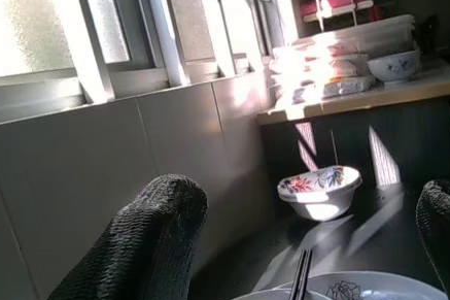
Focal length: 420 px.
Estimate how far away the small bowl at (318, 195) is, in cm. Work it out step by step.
Real size ≈ 11.4 cm
Endpoints: (289, 203), (360, 185)
Size in pixels = sqrt((360 - 289)^2 + (203 - 185)^2) = 73 px
Distance from the camera = focal length * real size / size in pixels = 420 * 11.4 / 73 = 65.6 cm
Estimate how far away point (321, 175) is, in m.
0.74
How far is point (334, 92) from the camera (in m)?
0.86
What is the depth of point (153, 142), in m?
0.52
